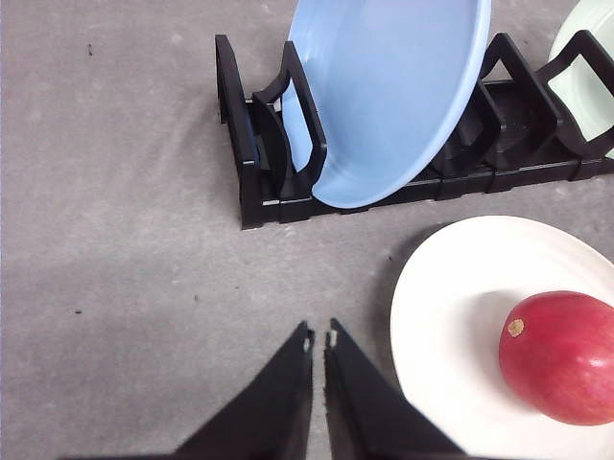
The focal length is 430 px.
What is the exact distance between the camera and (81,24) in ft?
1.37

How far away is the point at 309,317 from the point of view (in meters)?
0.31

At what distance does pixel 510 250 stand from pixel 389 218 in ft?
0.32

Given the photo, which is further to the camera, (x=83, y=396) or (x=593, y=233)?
(x=593, y=233)

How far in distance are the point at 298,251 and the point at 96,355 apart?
149 mm

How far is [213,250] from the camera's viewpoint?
12.61 inches

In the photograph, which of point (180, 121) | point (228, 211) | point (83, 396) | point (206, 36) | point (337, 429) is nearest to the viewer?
point (337, 429)

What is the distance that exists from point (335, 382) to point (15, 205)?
315 millimetres

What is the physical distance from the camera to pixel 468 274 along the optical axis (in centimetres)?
33.6

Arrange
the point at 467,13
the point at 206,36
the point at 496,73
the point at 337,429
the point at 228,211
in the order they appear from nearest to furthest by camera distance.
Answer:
the point at 337,429 → the point at 467,13 → the point at 228,211 → the point at 206,36 → the point at 496,73

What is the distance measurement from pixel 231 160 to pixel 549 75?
1.037 ft

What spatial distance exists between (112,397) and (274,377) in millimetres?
216

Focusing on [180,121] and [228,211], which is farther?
[180,121]

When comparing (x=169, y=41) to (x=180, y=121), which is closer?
(x=180, y=121)

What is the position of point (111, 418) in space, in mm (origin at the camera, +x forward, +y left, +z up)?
(256, 121, -111)

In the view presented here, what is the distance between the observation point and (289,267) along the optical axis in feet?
1.06

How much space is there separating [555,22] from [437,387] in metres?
0.48

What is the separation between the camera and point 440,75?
243mm

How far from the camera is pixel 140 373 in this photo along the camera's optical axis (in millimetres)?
271

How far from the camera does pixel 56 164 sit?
336 millimetres

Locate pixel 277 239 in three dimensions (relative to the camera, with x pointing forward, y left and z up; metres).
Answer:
(0.334, 0.032, -0.008)

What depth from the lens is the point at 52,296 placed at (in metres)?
0.29

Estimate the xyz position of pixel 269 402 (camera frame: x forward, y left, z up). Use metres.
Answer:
(0.083, 0.009, -0.033)
